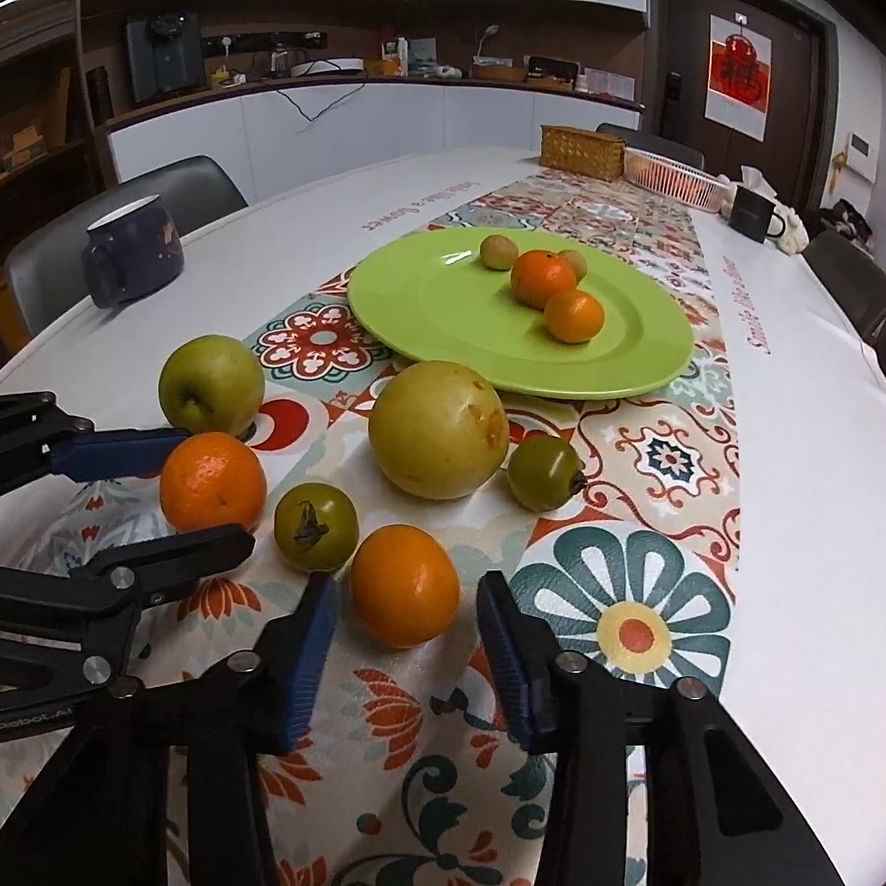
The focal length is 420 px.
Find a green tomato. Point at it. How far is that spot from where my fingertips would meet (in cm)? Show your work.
Where the fingertips would meet: at (409, 585), depth ≈ 12.9 cm
Green tomato: at (315, 525), depth ≈ 12.6 cm
Ahead = object depth − fingertip depth = 12.6 − 12.9 = -0.3 cm
Right of the fingertips ≈ -2.9 cm
Down from the fingertips ≈ -1.9 cm
Straight-line distance = √(ahead² + right² + down²) = √((-0.3)² + (-2.9)² + (-1.9)²) = 3.5 cm
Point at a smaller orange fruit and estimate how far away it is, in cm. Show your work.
Pixel: (405, 586)
Edge pixels: (368, 535), (437, 634)
Size in the image = √((437 − 368)² + (634 − 535)²) = 121 px
Real size ≈ 3.4 cm
Depth = focal length × real size ÷ size in the image = 420 × 3.4 ÷ 121 = 11.8 cm
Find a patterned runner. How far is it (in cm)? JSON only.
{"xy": [625, 614], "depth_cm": 12.6}
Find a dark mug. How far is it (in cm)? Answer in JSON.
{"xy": [130, 252], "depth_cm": 27.1}
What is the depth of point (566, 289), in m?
0.222
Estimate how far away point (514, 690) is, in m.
0.076
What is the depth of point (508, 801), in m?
0.091
